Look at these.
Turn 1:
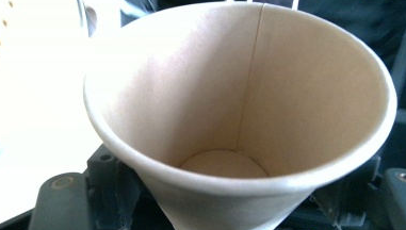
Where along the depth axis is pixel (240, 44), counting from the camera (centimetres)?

about 10.4 cm

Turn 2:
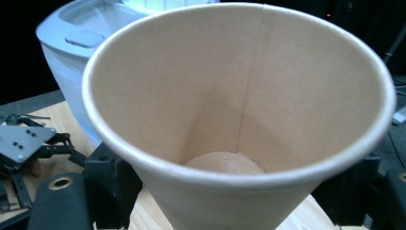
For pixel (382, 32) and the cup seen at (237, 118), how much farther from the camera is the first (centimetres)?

about 166.6 cm

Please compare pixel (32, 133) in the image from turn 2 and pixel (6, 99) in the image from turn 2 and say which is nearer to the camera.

pixel (32, 133) in the image from turn 2

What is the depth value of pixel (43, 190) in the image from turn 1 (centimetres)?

about 6.1 cm

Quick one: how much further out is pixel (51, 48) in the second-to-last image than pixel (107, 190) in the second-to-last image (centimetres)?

about 20.4 cm

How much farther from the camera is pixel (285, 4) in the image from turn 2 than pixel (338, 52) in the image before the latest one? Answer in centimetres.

146.9 cm

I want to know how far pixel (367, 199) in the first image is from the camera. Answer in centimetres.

about 6.9 cm

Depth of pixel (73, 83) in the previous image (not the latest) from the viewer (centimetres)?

about 31.9 cm

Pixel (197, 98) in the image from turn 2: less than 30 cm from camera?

yes

